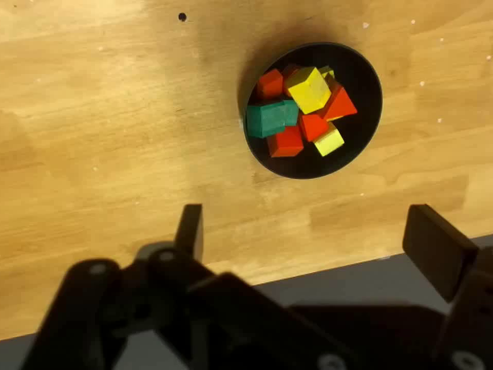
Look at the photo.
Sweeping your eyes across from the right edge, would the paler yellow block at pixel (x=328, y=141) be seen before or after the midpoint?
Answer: before
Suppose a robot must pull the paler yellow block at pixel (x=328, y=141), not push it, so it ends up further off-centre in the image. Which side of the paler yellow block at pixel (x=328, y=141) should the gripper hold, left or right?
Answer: right
